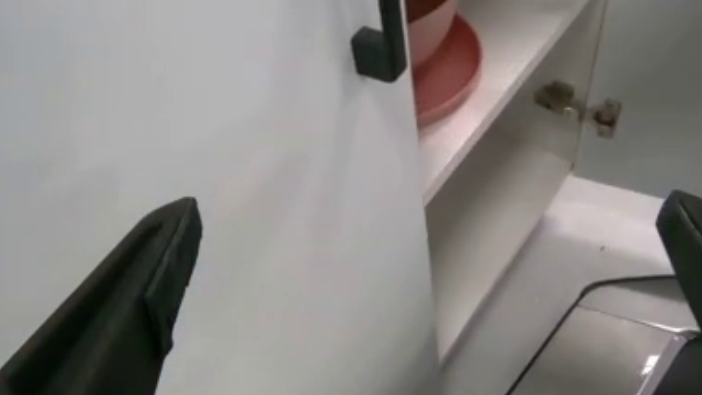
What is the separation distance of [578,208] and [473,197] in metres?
0.216

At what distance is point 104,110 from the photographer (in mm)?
156

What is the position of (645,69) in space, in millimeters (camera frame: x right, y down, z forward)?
(312, -135, 639)

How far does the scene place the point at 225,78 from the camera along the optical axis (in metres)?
0.194

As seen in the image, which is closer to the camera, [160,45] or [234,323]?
[160,45]

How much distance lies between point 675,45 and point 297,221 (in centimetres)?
51.9

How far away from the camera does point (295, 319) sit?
0.285 meters

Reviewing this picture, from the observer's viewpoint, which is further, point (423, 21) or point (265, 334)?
point (423, 21)

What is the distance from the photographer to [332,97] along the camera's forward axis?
0.831 ft

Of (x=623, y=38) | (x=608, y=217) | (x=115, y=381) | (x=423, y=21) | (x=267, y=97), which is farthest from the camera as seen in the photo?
(x=608, y=217)

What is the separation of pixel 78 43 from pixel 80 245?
5.1 cm

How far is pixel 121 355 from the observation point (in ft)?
0.301

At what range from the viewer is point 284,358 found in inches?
11.35

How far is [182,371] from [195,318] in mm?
22

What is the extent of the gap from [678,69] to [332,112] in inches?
20.18

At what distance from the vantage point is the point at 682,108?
64.8 centimetres

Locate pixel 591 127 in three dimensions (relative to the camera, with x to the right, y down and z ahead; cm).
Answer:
(28.7, -8.3, 71.7)

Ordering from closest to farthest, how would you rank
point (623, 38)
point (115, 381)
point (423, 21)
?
point (115, 381) → point (423, 21) → point (623, 38)

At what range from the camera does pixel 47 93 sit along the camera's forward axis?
0.141m

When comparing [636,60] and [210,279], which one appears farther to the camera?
[636,60]

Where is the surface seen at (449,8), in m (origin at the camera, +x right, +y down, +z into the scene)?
(0.073, -0.138, 0.458)

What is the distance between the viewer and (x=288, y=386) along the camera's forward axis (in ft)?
0.991

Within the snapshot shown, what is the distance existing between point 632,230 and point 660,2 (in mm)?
366
